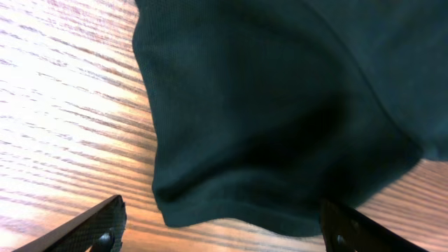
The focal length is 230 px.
Question: Depth to the dark green corduroy garment at (297, 84), please. (Unit: inches) Round it. Digits only.
Answer: 5

Question: Which one, up or down in the camera frame, makes the tool point straight at the dark green corduroy garment at (297, 84)?
Answer: up

Question: gripper has to go right for the dark green corduroy garment at (297, 84)? Yes or no?
Answer: yes

